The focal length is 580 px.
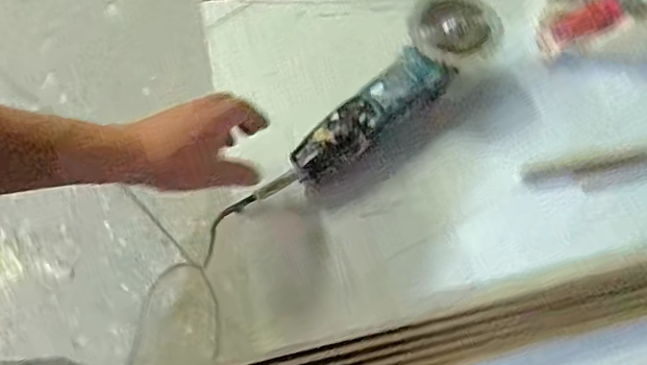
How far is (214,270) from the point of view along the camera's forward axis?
53.58 inches

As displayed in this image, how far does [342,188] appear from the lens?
0.635 m

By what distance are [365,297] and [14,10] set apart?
173.5cm

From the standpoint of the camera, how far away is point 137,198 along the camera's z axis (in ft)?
4.752

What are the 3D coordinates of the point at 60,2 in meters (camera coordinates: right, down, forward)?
(-0.751, -0.514, 1.646)

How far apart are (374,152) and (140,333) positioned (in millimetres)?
908

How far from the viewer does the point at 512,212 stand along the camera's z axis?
64.5 centimetres

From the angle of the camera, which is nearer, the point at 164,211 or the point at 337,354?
the point at 337,354

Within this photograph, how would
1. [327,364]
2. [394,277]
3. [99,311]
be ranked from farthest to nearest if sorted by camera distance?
1. [99,311]
2. [394,277]
3. [327,364]

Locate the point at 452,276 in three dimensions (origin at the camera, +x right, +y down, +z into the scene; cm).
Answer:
(13.3, 9.7, 60.0)

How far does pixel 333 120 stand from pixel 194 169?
7.51 inches

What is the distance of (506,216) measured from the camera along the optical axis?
64.1 cm

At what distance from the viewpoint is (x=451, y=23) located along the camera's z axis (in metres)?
0.646

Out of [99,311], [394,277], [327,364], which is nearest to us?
[327,364]

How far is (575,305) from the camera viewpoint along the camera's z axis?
59.2 centimetres

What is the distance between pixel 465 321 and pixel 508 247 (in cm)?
10.5

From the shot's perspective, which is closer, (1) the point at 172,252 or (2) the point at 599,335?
(2) the point at 599,335

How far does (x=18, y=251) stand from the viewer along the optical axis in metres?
1.354

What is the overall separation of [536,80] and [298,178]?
1.066 ft

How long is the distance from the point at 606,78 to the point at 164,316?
1037 mm

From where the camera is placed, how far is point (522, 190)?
0.660 metres

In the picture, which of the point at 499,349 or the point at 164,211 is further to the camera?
the point at 164,211

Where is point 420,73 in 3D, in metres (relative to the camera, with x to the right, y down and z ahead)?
(0.106, -0.119, 0.639)
